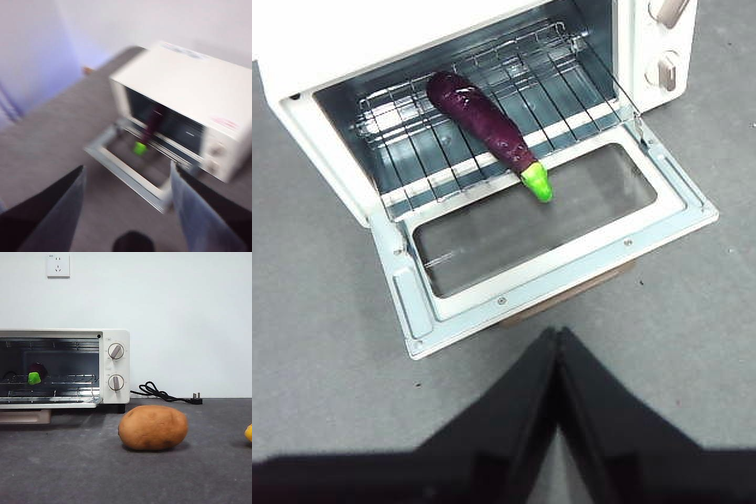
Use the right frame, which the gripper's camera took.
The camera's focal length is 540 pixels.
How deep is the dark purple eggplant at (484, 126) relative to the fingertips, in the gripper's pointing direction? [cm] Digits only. 37.0
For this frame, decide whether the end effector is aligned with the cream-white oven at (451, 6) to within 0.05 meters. no
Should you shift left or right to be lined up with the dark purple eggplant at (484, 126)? left
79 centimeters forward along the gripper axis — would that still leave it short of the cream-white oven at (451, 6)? no
